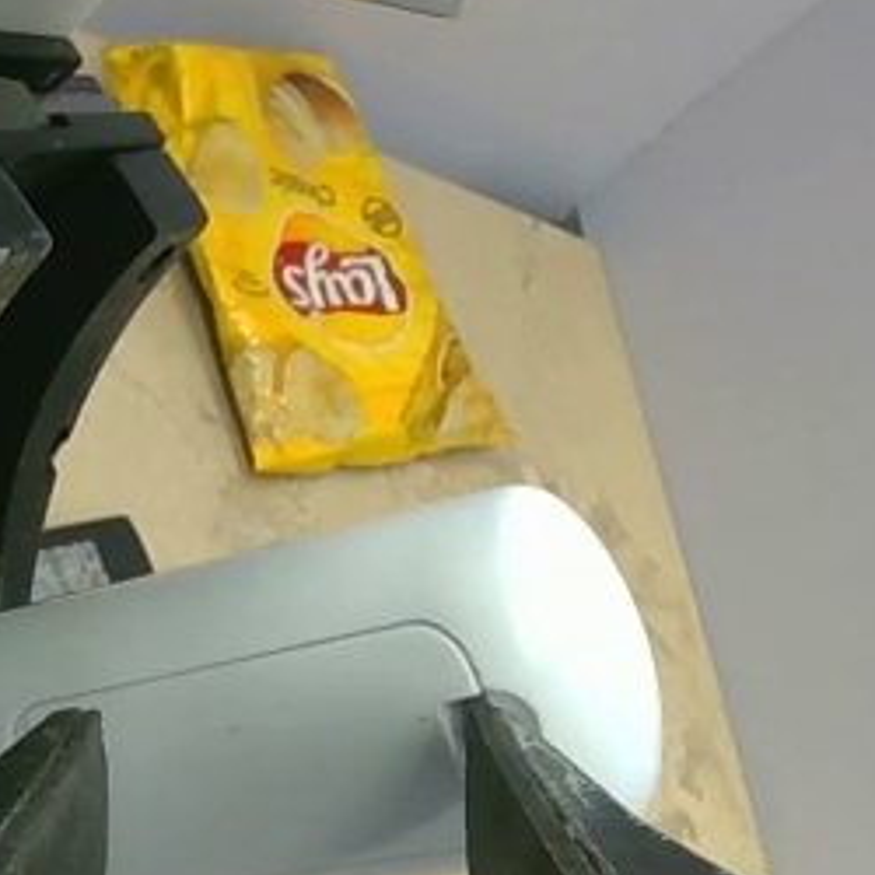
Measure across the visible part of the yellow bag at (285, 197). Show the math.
True size ≈ 22.3 cm
Edge pixels: (229, 49), (387, 464)
Size in pixels = √((387 − 229)² + (464 − 49)²) = 444 px
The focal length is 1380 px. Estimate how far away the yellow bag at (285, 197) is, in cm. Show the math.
Distance from the camera = focal length × true size / size in pixels = 1380 × 22.3 / 444 = 69.3 cm
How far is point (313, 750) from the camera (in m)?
0.16
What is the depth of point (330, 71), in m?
0.75
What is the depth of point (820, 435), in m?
0.74
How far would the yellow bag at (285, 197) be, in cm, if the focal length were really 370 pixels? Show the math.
Distance from the camera = focal length × true size / size in pixels = 370 × 22.3 / 444 = 18.6 cm
